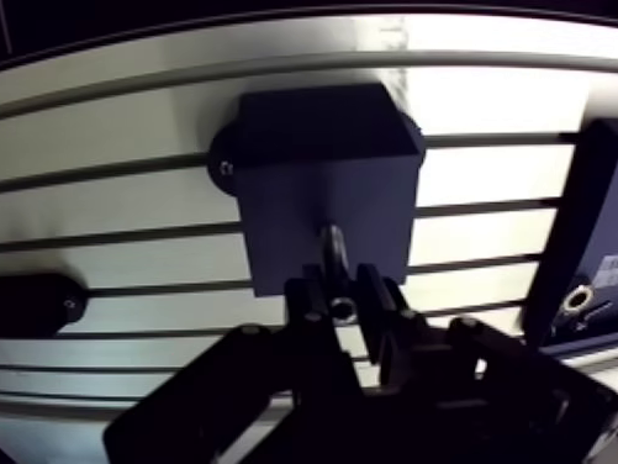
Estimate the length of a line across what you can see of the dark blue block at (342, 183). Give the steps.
Physical span ≈ 7.6 cm
Edge pixels: (233, 197), (418, 175)
Span in pixels = √((418 − 233)² + (197 − 175)²) = 186 px
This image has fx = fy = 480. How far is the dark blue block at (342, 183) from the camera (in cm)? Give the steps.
Depth = focal length × physical span ÷ span in pixels = 480 × 7.6 ÷ 186 = 19.6 cm
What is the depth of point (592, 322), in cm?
33.9
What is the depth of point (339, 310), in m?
0.164
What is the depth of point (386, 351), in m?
0.138
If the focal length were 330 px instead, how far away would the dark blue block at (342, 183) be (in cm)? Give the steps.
Depth = focal length × physical span ÷ span in pixels = 330 × 7.6 ÷ 186 = 13.5 cm
